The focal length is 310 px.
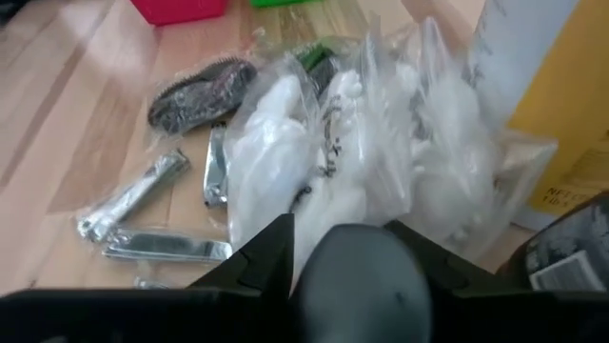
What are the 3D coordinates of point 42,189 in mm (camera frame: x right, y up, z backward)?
(-193, -12, -224)

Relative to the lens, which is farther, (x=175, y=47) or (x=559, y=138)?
(x=175, y=47)

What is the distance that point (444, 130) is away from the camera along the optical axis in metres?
0.13

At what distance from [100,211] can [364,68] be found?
188 millimetres

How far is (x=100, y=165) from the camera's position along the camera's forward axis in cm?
23.1

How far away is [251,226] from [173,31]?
0.30 metres

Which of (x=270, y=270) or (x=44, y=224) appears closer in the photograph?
(x=270, y=270)

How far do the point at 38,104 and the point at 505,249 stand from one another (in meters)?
0.39

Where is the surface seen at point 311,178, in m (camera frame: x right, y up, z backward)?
(0.003, -0.003, -0.135)

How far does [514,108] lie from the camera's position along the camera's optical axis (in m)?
0.12

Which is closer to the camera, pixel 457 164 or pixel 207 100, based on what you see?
pixel 457 164

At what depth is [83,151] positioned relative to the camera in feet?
0.80

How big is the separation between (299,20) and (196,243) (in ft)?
0.84

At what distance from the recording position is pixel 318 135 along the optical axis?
143mm

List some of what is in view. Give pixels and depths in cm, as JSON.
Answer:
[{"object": "dark round pot", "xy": [357, 285], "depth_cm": 6.2}]

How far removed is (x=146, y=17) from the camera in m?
0.35

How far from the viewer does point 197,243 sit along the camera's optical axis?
0.18m

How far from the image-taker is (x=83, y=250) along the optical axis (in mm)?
189
